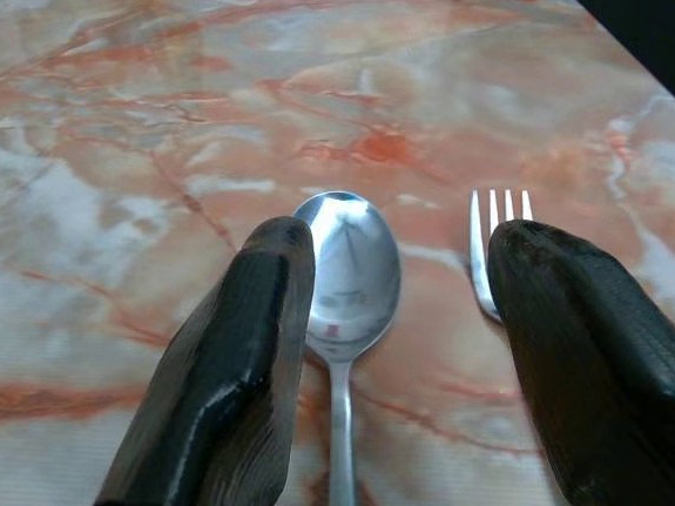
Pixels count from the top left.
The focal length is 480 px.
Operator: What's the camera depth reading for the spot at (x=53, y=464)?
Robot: 4.4 inches
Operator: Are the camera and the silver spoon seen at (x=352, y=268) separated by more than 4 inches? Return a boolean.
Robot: True
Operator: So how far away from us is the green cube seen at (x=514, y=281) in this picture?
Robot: I can't tell, because I don't see any green cube.
